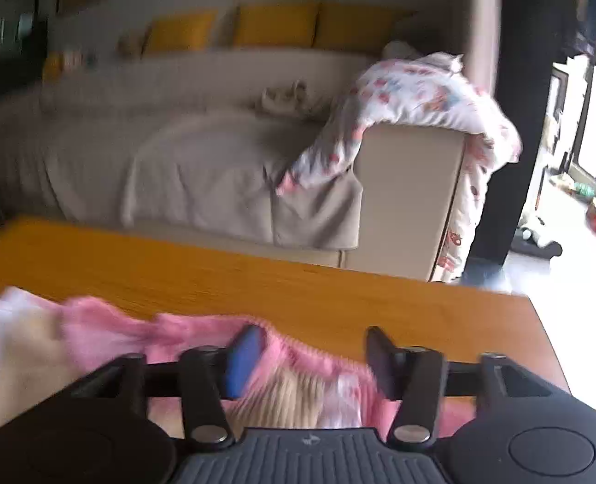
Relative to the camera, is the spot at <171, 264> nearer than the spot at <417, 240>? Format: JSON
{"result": true}
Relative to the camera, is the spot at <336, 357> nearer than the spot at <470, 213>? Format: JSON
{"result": true}
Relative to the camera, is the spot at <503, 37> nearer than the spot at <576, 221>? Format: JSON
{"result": true}
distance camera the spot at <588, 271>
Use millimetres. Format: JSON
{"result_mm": 1261}
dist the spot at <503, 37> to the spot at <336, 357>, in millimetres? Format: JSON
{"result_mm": 1086}
